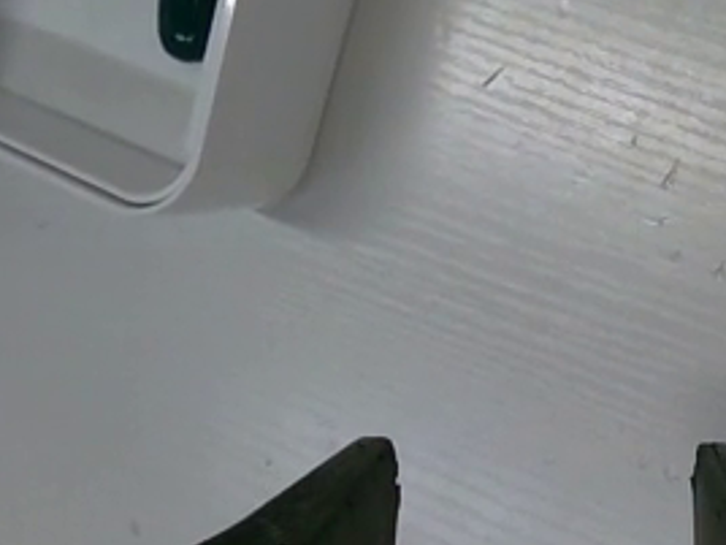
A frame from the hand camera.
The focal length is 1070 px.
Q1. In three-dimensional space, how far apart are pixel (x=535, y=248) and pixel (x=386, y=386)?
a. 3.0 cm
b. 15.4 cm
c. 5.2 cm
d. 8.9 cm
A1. c.

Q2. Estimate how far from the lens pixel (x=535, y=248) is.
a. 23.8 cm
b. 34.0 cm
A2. a.

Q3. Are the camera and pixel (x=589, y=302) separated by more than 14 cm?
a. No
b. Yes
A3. b.

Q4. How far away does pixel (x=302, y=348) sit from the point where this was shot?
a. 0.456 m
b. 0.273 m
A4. b.

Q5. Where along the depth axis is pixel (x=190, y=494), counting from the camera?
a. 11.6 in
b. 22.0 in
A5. a.

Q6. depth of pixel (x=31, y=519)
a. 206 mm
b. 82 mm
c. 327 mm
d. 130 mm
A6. c.

